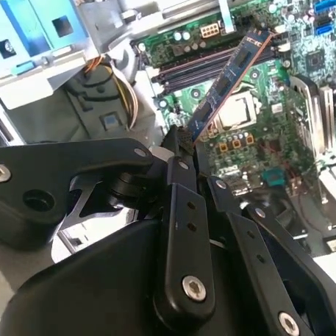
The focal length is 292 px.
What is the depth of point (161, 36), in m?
0.334
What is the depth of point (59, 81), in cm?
23.3
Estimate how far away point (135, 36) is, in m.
0.340
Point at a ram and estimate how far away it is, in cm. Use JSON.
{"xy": [231, 83], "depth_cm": 14.4}
